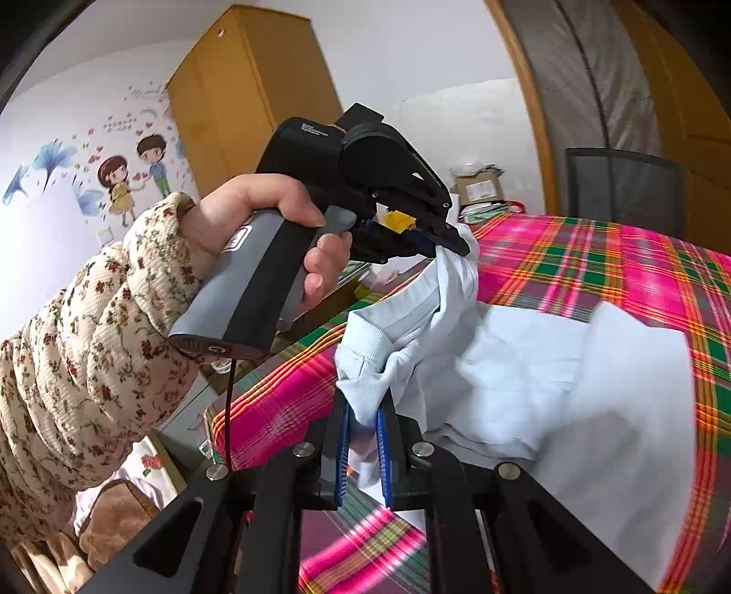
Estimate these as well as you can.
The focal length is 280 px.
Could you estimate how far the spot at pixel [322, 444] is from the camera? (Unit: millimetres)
76
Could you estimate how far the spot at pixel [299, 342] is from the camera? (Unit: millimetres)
362
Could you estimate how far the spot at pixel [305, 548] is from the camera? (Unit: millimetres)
134
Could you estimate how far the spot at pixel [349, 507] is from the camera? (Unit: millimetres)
157
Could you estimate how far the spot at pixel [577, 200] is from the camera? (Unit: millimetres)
632
